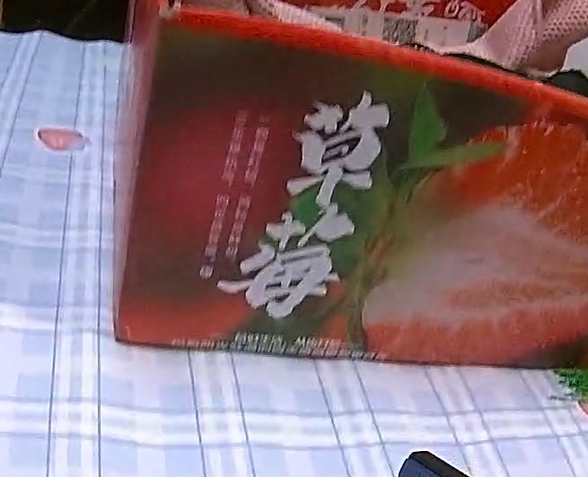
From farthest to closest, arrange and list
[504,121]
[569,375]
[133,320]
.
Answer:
[569,375] > [133,320] > [504,121]

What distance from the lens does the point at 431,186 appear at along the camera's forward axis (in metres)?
0.222

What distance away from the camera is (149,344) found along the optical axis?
9.68 inches

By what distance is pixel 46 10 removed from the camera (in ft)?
3.361

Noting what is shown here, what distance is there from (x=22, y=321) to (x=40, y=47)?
0.951ft

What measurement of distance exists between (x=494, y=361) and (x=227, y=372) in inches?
4.81

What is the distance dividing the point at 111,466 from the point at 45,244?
4.62 inches

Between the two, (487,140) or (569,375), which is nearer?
(487,140)

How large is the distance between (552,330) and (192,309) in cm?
15.9

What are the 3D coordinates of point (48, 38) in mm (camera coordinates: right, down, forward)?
(-183, -158, 475)

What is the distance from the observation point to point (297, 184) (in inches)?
8.38

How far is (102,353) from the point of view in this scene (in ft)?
0.774

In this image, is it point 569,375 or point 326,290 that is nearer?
point 326,290

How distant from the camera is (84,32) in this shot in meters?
1.049

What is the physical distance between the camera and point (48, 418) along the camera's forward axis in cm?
20.5

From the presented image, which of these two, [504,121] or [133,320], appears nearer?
[504,121]

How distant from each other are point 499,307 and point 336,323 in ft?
0.228

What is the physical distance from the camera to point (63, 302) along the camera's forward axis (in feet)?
0.824

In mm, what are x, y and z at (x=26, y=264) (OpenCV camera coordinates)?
(-111, 10, 264)

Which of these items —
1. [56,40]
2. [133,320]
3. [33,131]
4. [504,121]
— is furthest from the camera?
[56,40]

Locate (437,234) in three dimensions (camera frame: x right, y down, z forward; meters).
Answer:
(0.051, -0.002, 0.236)

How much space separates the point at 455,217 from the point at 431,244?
0.045 ft

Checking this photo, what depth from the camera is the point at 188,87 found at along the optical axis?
0.612 feet
